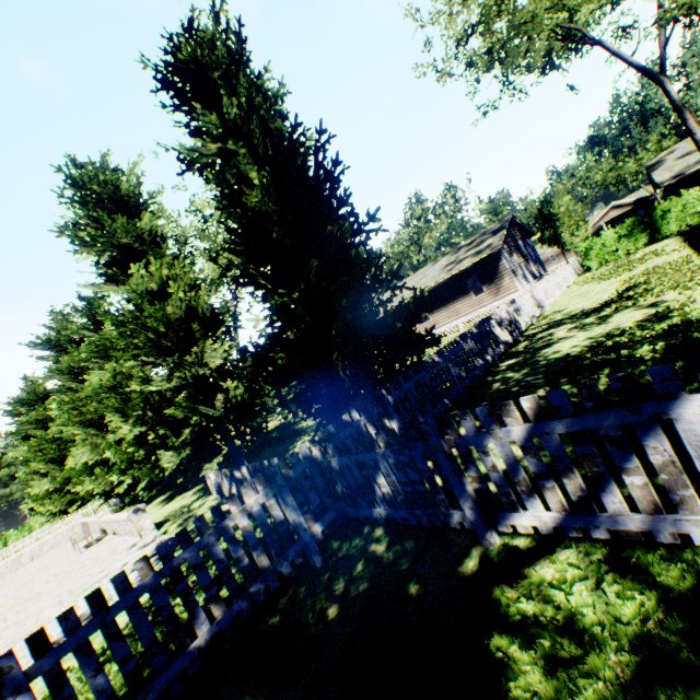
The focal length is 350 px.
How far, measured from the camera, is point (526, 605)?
2662 millimetres

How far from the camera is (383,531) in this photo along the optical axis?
4699 mm

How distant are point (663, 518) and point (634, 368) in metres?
4.31

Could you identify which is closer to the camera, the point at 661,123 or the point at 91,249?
the point at 91,249

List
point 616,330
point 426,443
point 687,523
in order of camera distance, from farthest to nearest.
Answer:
point 616,330 → point 426,443 → point 687,523

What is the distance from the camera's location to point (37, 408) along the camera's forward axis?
85.6ft

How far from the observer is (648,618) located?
2164 millimetres

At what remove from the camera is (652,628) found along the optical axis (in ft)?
6.71

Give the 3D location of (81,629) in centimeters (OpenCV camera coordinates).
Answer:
(-230, 240, 300)

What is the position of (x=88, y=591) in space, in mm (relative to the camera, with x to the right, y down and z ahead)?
(-6438, 5927, 8602)

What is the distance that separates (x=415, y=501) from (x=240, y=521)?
6.89 ft

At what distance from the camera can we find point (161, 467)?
1181 cm

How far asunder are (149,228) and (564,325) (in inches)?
610

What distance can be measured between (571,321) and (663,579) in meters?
11.0

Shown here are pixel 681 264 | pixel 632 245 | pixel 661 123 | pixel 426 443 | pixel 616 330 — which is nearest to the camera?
pixel 426 443

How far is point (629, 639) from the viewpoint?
6.74ft

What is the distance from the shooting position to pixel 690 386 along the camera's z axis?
4.42m

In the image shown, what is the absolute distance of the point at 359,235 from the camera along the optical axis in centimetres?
926

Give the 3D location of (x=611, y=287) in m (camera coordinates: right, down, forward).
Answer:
(10.09, -2.42, 13.48)

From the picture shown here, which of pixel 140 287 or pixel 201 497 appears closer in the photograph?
pixel 140 287

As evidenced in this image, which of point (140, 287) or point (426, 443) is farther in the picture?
point (140, 287)

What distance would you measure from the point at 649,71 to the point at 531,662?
84.5 feet

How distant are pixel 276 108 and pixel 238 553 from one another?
33.5 feet
